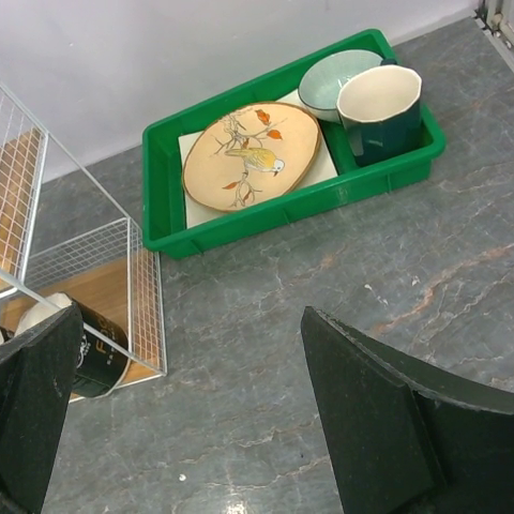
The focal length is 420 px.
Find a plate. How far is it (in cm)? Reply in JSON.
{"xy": [256, 152], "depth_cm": 59.9}
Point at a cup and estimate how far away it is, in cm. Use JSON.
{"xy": [377, 104], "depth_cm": 44.8}
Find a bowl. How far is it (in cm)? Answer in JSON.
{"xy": [320, 86], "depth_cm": 57.4}
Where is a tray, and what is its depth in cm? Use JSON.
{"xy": [180, 240], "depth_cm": 53.2}
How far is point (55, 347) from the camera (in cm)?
12.2
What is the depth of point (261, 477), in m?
0.412
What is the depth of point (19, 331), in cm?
48.8
